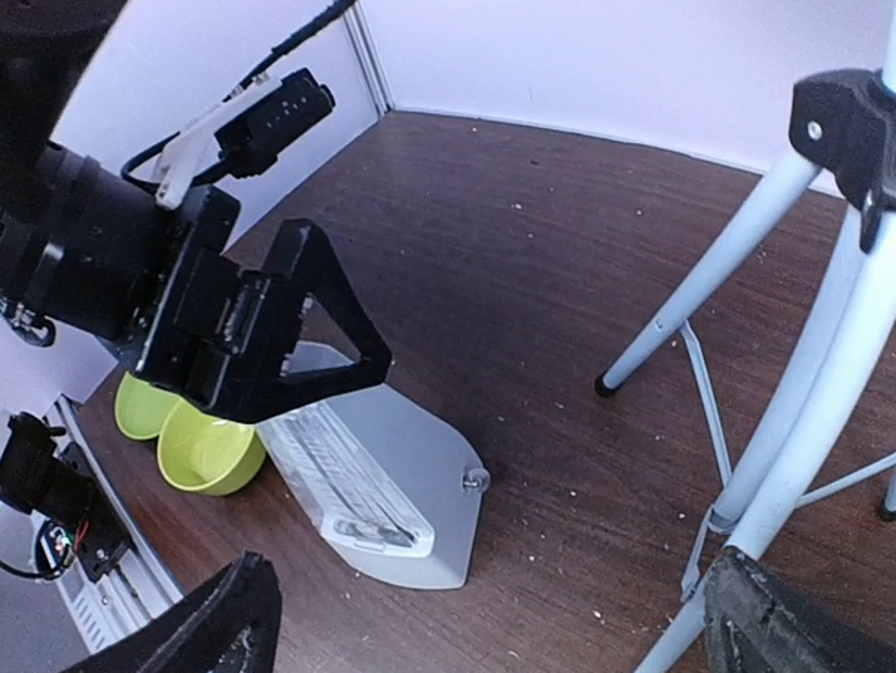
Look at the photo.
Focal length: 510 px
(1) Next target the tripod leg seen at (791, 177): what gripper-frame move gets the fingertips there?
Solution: Right 91 mm, up 74 mm and forward 73 mm.
